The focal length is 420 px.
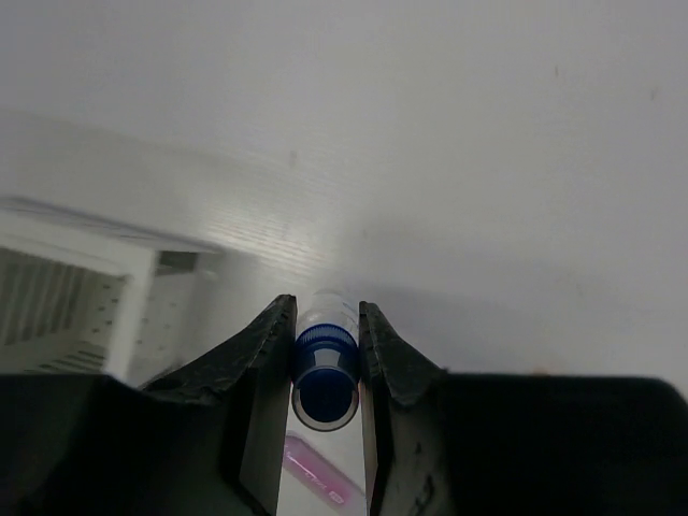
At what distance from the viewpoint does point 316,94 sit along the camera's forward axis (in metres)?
0.334

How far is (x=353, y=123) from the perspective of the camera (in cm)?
33.4

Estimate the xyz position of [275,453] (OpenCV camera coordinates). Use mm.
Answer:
(-17, 49, 108)

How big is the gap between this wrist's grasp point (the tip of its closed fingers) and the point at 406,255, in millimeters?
195

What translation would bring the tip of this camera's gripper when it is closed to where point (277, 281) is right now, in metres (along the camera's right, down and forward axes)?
(-0.047, -0.001, 0.189)

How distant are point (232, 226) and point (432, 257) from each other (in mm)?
161

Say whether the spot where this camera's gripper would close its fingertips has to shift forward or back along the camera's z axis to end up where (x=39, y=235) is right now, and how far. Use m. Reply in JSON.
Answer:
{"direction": "forward", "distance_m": 0.061}

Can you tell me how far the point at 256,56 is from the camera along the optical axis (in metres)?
0.334

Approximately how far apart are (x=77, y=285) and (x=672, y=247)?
1.511 ft

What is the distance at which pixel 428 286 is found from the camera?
1.101ft

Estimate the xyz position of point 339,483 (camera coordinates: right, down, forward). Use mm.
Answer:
(-4, 176, 334)

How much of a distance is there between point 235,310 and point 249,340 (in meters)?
0.247

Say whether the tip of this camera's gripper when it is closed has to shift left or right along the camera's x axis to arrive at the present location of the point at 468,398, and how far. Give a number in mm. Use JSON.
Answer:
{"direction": "right", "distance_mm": 16}

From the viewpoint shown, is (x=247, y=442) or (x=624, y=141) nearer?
(x=247, y=442)

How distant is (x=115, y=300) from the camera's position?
326mm

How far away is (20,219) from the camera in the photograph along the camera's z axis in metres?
0.211

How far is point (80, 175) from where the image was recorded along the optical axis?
0.340m

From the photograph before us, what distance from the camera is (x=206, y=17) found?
334 millimetres

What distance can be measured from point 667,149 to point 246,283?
1.146 feet

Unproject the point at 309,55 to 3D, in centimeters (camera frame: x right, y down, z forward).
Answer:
(-2.8, -16.4, 33.3)

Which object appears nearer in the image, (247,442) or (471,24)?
(247,442)

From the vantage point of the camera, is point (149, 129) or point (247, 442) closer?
point (247, 442)

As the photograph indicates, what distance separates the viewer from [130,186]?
33.9 centimetres

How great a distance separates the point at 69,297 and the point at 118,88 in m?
0.170

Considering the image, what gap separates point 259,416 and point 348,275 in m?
0.252
